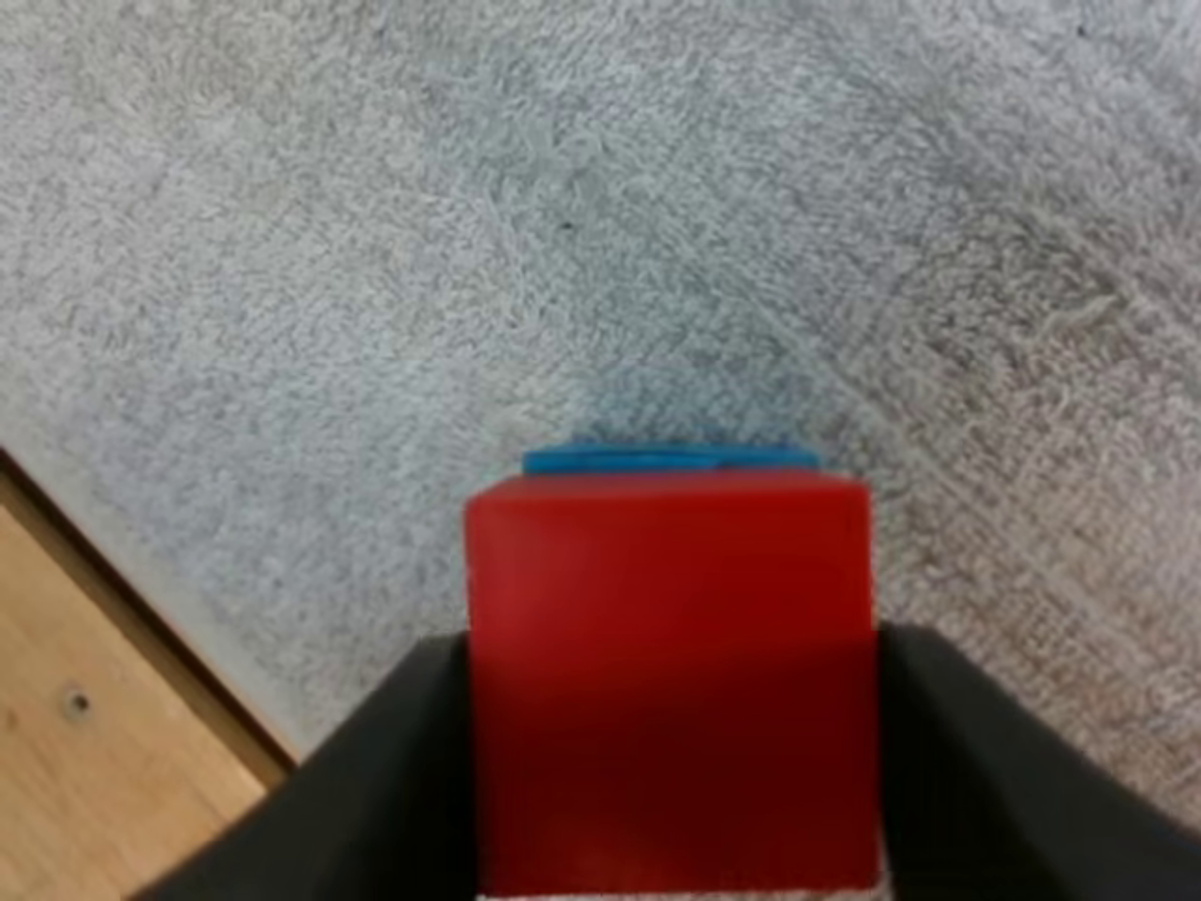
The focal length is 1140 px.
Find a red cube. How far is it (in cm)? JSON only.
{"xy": [672, 639], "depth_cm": 11.5}
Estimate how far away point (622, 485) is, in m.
0.131
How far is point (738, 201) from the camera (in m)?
0.184
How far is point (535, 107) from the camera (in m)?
0.190
